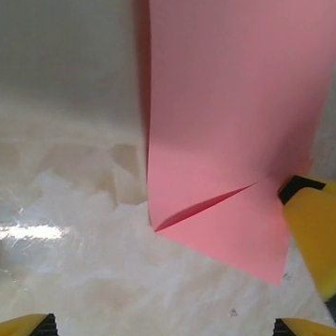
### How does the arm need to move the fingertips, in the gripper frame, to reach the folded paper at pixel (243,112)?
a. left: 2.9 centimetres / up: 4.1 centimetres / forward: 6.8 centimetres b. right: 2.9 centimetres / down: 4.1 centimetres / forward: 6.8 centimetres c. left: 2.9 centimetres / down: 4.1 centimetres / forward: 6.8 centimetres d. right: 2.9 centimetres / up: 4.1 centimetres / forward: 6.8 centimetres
d

